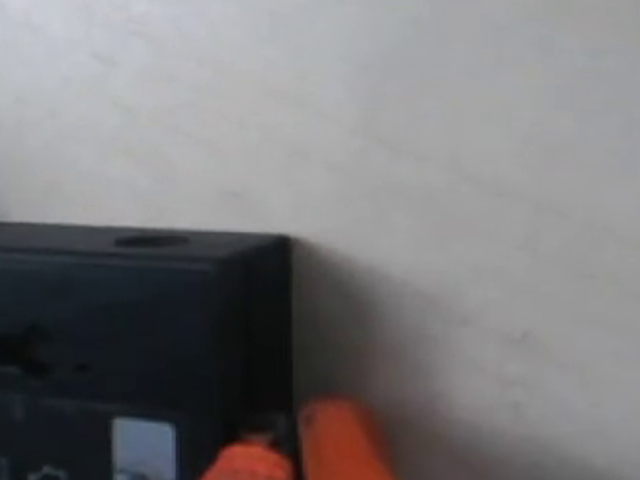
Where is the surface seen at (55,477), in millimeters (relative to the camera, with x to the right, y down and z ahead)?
(-34, 30, 123)

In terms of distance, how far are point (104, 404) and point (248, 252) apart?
0.086 ft

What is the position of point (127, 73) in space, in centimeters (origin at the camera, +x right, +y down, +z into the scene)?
(-3.0, -2.6, 14.9)

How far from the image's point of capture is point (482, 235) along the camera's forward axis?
132 millimetres

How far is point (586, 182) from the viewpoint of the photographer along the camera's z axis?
0.415ft

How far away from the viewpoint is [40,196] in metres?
0.157

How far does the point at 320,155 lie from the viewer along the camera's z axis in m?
0.139

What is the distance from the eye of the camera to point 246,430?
4.41 inches

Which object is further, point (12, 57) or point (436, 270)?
point (12, 57)

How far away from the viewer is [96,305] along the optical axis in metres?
0.118

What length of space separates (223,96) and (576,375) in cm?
6.4

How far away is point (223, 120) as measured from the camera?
14.4cm

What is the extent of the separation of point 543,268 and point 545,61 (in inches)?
1.08

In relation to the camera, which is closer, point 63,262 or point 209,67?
point 63,262

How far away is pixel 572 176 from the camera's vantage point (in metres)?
0.127

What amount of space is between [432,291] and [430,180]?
0.016 meters

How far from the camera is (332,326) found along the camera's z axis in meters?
0.141

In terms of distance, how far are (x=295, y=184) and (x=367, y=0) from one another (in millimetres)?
28

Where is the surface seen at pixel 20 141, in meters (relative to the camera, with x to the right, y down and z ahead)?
(-0.050, -0.016, 0.158)
